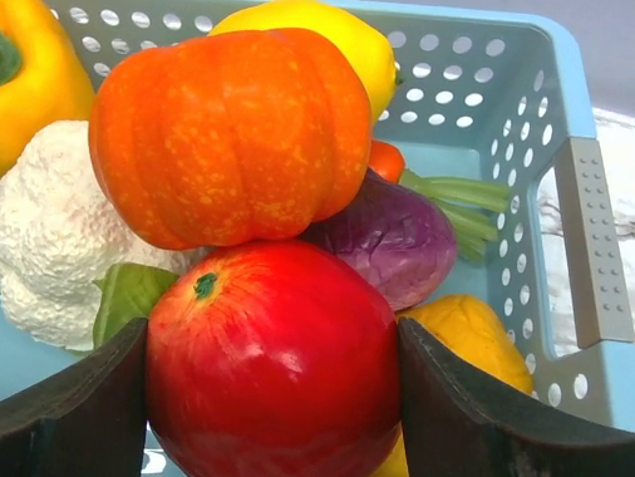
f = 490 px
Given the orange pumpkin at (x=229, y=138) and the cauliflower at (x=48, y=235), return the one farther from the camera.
cauliflower
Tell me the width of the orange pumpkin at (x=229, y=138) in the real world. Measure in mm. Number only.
71
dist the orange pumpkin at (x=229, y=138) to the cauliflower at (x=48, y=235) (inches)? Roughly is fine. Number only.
3
